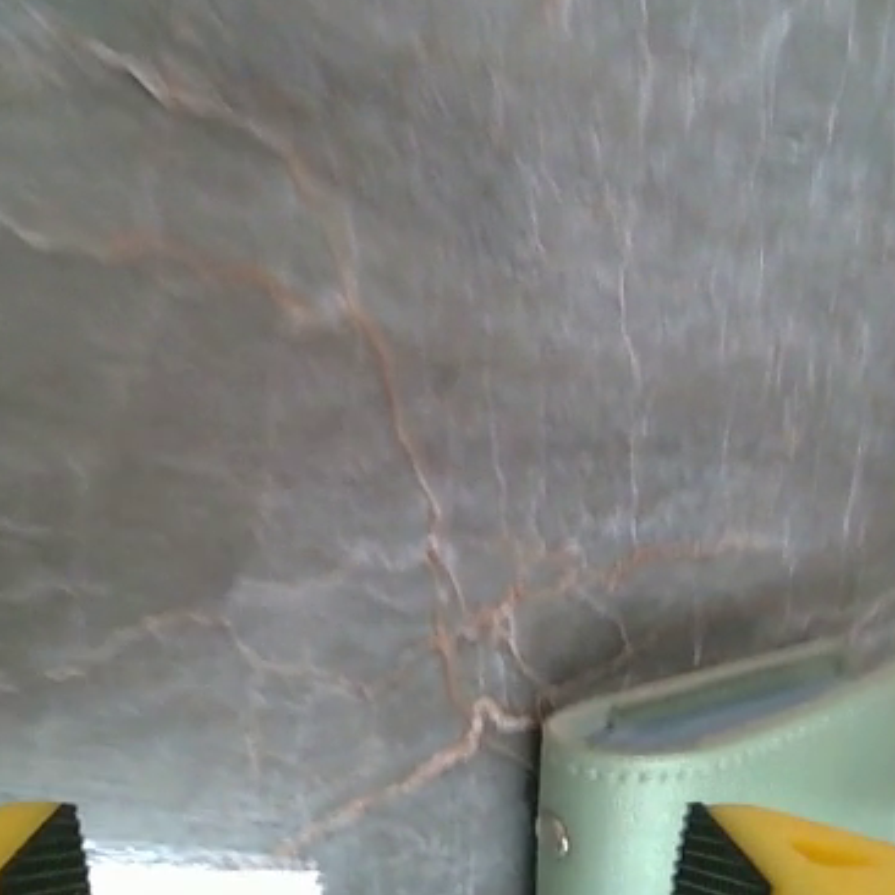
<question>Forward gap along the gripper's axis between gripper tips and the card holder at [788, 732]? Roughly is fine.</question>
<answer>approximately 5 cm</answer>
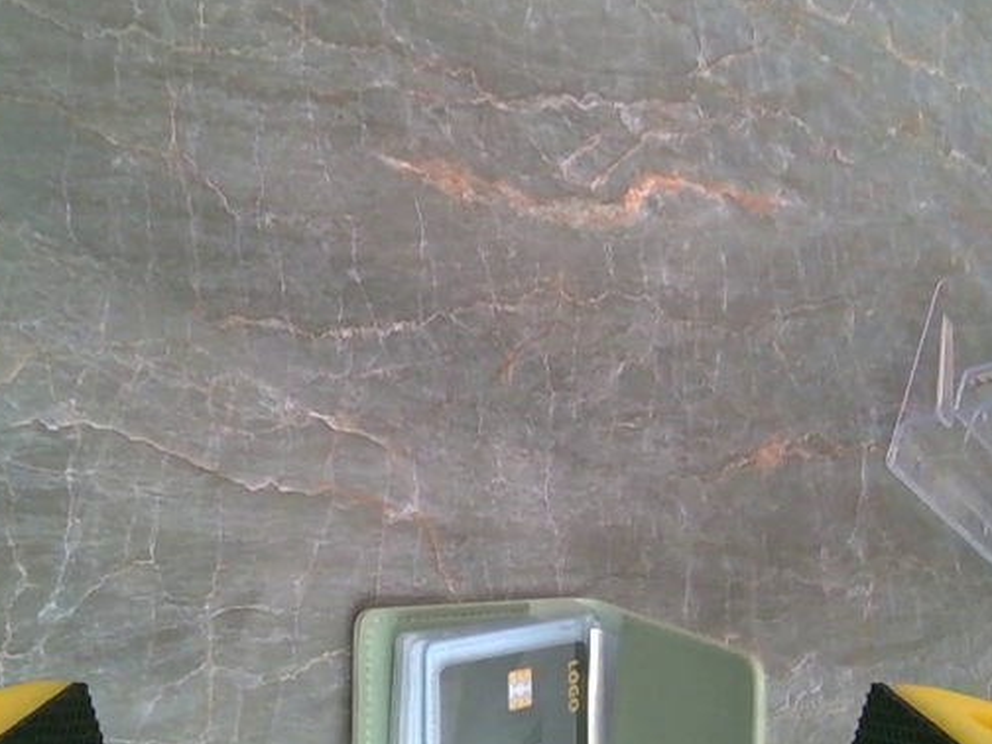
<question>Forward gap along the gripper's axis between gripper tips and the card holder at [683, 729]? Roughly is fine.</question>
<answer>approximately 9 cm</answer>
